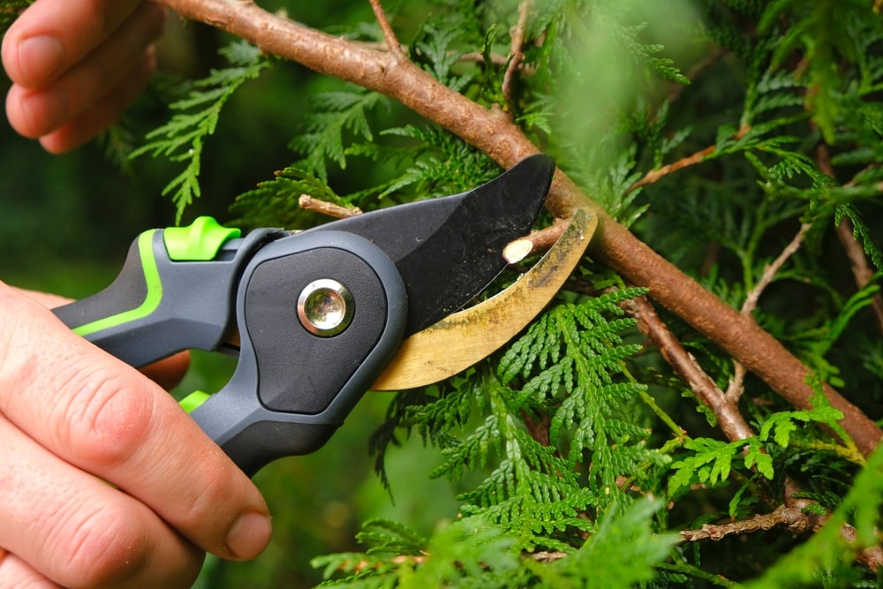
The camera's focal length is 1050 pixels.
* **more remote of the evergreen sprig at (200, 120) and the pivot bolt at (325, 307):** the evergreen sprig
* **the spot at pixel (304, 395) → the black cutting blade at (454, 237) length:** 53 millimeters
* **the green safety latch at (198, 239) observed depth:** 264 millimeters
